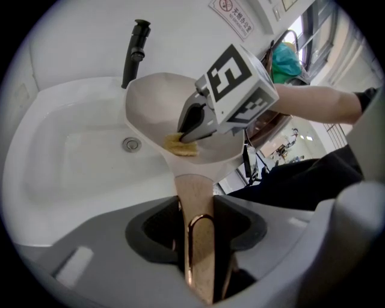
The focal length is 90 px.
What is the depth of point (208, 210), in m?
0.084
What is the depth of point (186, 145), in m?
0.213
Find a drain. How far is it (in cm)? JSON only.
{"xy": [130, 142], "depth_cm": 27.1}
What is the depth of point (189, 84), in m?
0.262
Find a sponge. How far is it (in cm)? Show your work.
Location: (178, 147)
Edge pixels: (166, 136), (196, 154)
Size in pixels = √((196 − 166)² + (154 − 136)²) = 35 px
True size ≈ 8.3 cm
Distance = focal length × true size ÷ size in pixels = 90 × 8.3 ÷ 35 = 21.3 cm
